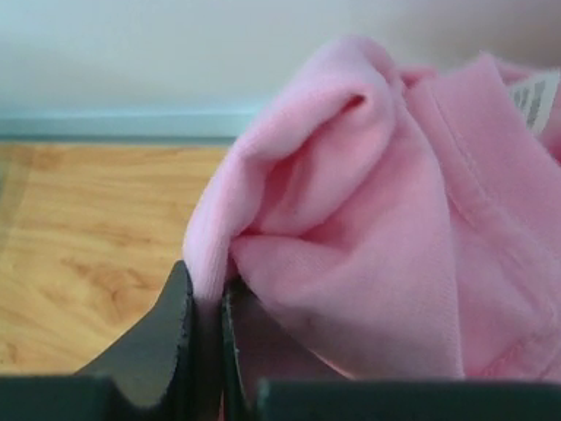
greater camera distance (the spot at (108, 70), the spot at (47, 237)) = spot at (47, 237)
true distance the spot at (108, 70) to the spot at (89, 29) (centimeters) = 8.1
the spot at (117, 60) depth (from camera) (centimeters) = 43.8
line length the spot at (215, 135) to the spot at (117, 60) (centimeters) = 12.1
